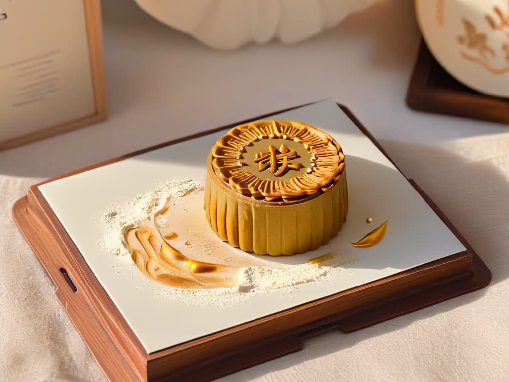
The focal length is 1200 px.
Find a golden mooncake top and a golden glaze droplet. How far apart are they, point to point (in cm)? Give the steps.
Golden mooncake top: pixel (278, 160), depth ≈ 54.4 cm
Golden glaze droplet: pixel (372, 237), depth ≈ 55.0 cm
Offset across the image ≈ 5.6 cm
Depth offset = 55.0 − 54.4 = 0.6 cm
Straight-line distance = √(offset across the image² + depth offset²) = √(5.6² + 0.6²) = 5.6 cm
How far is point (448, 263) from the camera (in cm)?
53.9
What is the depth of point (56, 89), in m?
0.638
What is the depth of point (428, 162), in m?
0.627
